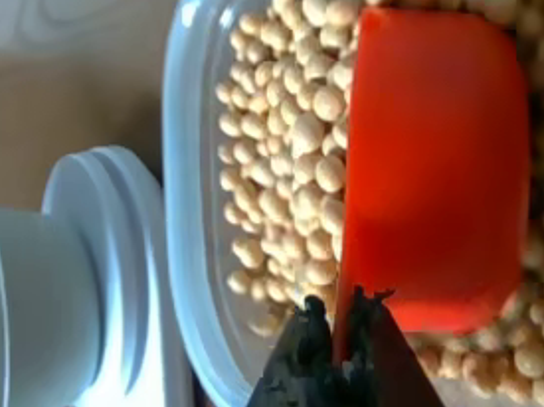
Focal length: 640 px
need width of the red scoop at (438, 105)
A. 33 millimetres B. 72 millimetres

A

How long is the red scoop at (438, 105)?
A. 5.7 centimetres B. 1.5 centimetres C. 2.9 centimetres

A

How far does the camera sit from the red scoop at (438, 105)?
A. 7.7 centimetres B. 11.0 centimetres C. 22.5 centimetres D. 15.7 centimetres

B

